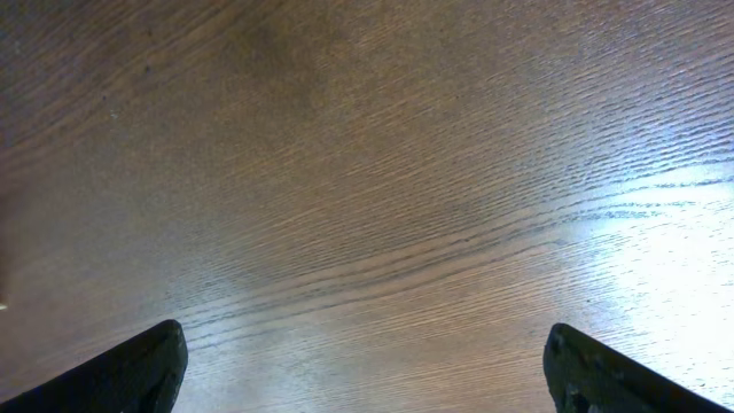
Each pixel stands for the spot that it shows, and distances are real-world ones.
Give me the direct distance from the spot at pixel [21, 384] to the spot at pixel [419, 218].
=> 41.4cm.
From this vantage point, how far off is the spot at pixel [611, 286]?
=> 20.5cm.
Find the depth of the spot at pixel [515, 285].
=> 21.5cm.
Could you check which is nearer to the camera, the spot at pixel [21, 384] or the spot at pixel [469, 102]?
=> The spot at pixel [469, 102].
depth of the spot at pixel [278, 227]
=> 22.8cm.
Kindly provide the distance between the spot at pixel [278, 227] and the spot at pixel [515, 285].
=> 14.5cm.
